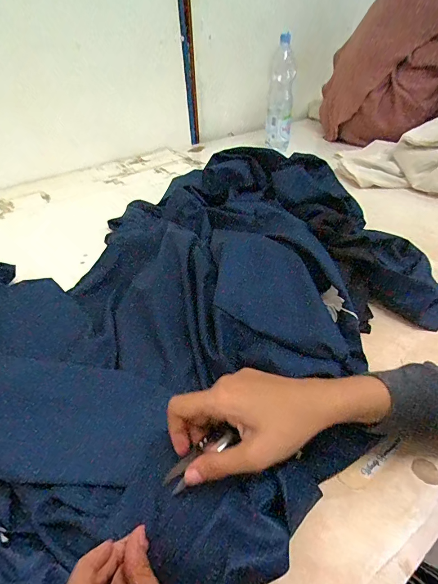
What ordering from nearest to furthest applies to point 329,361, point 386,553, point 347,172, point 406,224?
point 386,553, point 329,361, point 406,224, point 347,172

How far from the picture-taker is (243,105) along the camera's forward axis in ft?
4.12

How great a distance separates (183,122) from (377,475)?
1219 mm

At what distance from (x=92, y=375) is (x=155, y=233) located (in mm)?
310

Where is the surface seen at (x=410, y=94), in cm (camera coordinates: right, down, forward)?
(69.0, -71.1, 124.6)

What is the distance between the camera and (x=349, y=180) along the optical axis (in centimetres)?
95.7

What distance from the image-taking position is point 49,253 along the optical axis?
727 mm

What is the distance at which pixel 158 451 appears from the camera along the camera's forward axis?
32.9 cm

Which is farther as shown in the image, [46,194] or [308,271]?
[46,194]

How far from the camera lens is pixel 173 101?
1183 millimetres

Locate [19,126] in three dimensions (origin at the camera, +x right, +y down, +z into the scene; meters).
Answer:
(-0.640, -0.531, 1.110)

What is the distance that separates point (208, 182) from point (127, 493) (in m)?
0.64

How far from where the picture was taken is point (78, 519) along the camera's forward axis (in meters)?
0.30

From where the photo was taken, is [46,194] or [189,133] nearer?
[46,194]

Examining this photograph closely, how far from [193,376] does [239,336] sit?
0.07 metres

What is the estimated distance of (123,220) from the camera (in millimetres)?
749

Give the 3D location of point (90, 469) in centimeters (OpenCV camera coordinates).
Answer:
(-12.1, 16.8, 32.6)

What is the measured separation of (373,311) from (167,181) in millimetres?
717

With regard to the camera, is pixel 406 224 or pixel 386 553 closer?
pixel 386 553

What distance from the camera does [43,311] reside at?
1.644ft

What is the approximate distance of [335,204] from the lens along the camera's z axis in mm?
641

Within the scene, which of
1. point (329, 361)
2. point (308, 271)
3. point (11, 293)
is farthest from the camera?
point (11, 293)

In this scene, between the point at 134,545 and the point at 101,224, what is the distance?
0.70 meters
